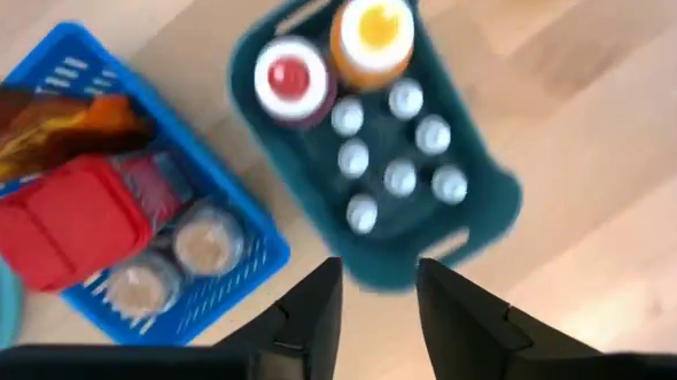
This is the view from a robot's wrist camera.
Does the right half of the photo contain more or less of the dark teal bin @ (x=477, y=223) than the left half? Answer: More
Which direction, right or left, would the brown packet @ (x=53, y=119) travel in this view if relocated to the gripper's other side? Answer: Right
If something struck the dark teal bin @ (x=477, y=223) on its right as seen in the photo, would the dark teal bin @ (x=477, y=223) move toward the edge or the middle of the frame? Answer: The middle
